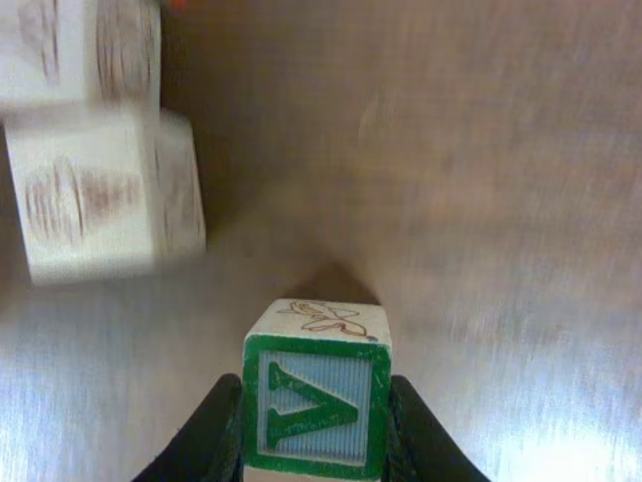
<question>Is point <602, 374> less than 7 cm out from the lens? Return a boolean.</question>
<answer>False</answer>
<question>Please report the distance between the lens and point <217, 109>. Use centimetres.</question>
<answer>11.4</answer>
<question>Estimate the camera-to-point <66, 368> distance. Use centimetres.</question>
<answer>12.5</answer>
